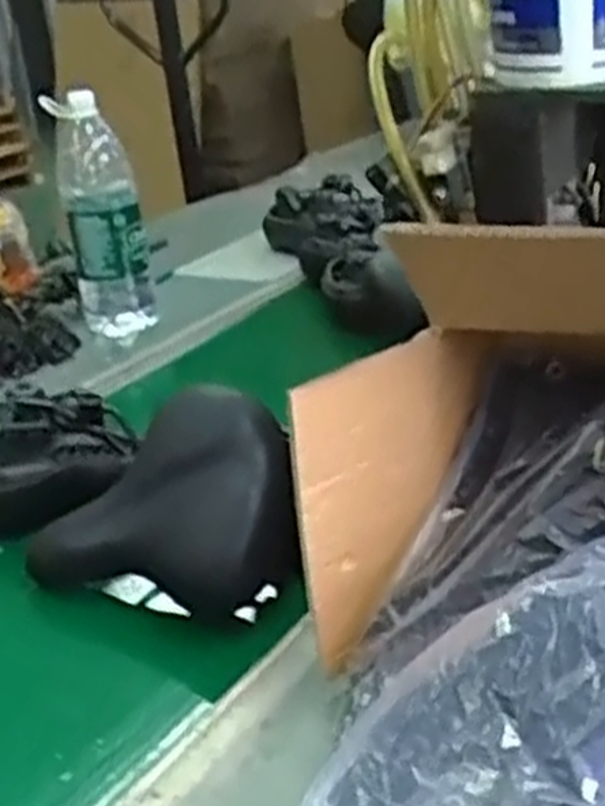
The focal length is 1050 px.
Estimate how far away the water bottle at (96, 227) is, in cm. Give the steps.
Edge pixels: (75, 88), (127, 336)
Real size ≈ 35.1 cm
Apparent size = √((127 − 75)² + (336 − 88)²) = 253 px
Distance = focal length × real size / apparent size = 1050 × 35.1 / 253 = 145.7 cm
